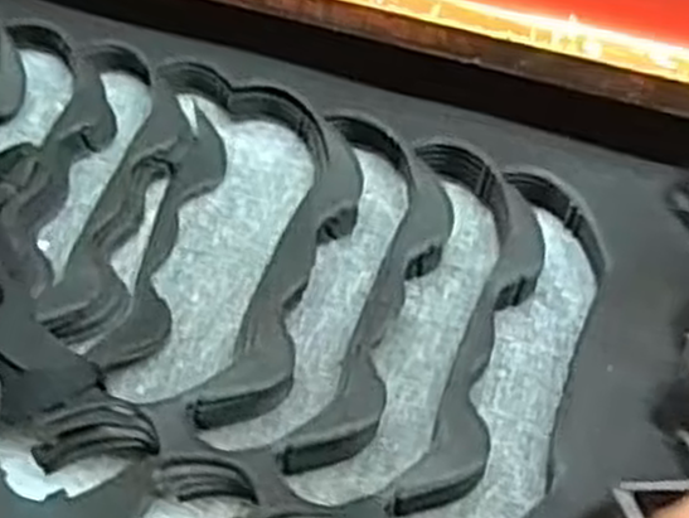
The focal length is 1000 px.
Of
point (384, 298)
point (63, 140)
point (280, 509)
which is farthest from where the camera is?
point (63, 140)

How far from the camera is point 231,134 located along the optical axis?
0.610 meters

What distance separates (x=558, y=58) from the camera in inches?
21.48

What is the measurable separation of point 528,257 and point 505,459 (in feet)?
0.347

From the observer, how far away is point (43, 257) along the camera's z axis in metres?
0.558

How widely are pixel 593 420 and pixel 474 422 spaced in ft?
0.180

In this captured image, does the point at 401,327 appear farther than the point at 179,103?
No

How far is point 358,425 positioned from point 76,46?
0.999 ft

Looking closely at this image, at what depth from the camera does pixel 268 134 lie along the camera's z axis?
0.618m

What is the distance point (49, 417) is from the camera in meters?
0.461

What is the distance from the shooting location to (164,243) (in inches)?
22.18

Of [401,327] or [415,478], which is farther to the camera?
[401,327]

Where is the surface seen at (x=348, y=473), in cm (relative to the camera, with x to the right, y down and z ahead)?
(0.1, 10.3, 48.9)

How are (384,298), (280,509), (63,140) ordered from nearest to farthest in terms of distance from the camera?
(280,509) < (384,298) < (63,140)

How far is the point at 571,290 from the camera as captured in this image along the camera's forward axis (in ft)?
1.834

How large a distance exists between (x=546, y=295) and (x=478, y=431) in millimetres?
110

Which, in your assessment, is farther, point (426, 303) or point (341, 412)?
point (426, 303)

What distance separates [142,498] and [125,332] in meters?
0.089

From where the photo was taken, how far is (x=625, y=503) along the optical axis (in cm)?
33.8

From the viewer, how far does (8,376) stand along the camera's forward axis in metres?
0.476

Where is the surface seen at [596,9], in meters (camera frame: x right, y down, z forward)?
(0.130, -0.130, 0.539)

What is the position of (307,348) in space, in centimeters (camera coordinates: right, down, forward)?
(-2.0, 4.7, 53.1)

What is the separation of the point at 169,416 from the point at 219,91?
225 mm
